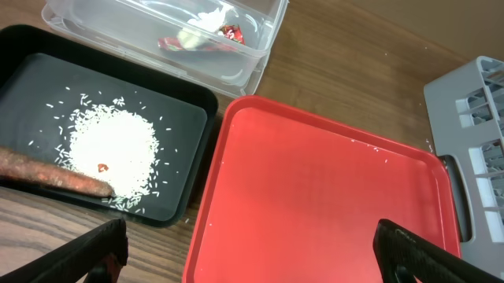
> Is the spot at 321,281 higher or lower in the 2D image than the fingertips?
lower
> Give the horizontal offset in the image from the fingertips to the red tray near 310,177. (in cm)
8.8 cm to the right
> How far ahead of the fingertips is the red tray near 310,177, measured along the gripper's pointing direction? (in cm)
25.1 cm
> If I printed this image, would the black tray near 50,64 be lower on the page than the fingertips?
no
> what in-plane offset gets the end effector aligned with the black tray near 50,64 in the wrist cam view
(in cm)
26.9 cm to the left, then 1.8 cm up
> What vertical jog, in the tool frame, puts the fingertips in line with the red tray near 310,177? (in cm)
14.3 cm down
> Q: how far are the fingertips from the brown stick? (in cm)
29.5 cm
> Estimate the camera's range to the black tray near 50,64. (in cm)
33.6 cm
